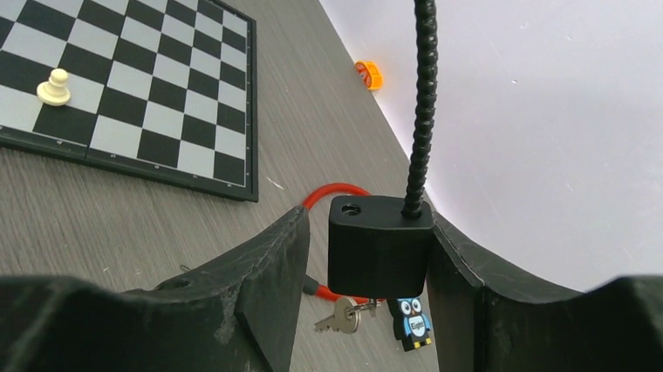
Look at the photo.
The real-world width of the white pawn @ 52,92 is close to 22 mm.
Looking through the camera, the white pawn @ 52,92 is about 306 mm away.
